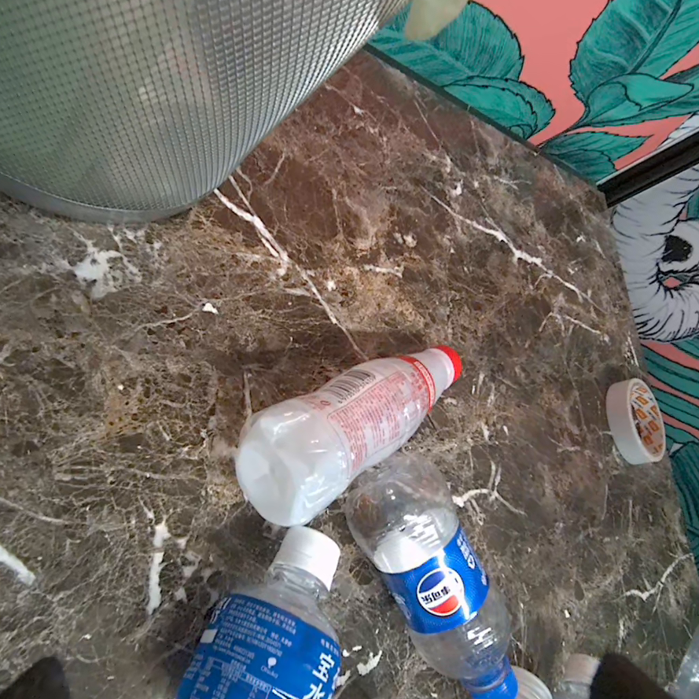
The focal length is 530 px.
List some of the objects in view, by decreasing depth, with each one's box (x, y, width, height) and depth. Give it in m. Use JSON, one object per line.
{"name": "white bottle red cap", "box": [606, 378, 60, 86], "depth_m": 0.593}
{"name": "white bottle red cap", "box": [410, 346, 52, 53], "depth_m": 0.382}
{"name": "white bottle red cap", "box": [273, 525, 67, 65], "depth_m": 0.262}

